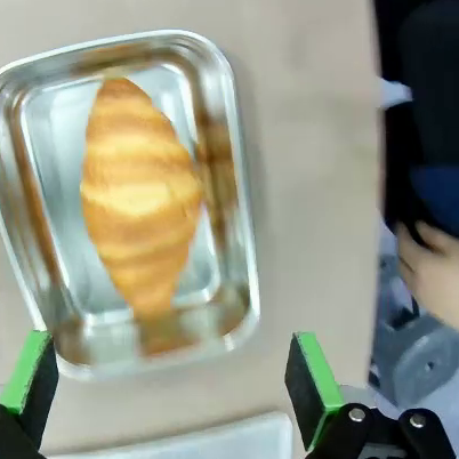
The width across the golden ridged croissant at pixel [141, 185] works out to 0.07 m.
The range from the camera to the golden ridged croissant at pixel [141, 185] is 0.21 m.
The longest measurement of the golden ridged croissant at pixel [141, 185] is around 0.12 m.
